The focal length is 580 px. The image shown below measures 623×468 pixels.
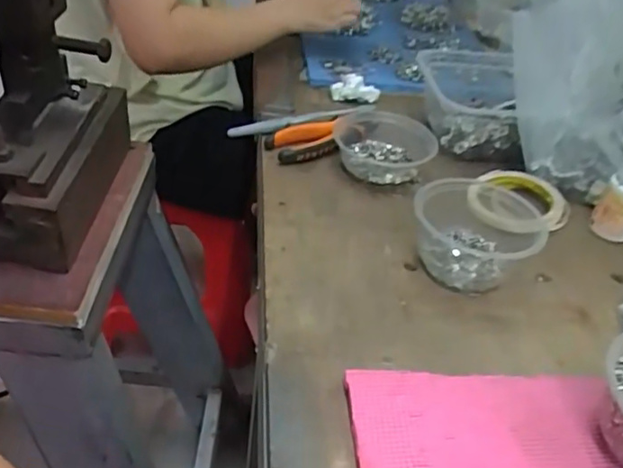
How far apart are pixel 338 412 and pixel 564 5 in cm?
45.9

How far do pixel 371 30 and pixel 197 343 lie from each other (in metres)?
0.60

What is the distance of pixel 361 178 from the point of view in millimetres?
642

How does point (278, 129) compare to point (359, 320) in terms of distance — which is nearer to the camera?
point (359, 320)

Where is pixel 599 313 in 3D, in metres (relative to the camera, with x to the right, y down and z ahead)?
(0.256, 0.071, 0.533)

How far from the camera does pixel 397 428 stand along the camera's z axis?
398 millimetres

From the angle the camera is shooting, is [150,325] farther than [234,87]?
No

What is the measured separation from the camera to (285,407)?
419 millimetres

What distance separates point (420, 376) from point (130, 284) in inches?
22.16

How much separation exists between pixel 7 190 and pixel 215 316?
0.91 m

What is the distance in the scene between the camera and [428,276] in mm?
545

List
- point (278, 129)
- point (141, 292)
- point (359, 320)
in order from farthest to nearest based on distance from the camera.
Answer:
point (141, 292) → point (278, 129) → point (359, 320)

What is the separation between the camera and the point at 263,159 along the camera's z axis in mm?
675

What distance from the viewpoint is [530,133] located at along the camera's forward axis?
0.67 metres

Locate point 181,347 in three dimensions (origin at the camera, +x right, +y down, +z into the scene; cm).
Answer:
(-21.7, 18.9, 96.0)

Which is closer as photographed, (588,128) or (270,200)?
(270,200)

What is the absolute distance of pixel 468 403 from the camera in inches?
16.71

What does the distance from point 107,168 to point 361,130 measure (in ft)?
0.95

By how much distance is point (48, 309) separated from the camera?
1.661 ft

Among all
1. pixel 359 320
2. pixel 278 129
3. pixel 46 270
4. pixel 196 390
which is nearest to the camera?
pixel 359 320

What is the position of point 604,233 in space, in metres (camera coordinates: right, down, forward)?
(0.300, 0.000, 0.616)

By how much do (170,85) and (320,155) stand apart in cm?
34.0

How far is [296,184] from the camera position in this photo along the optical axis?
639mm
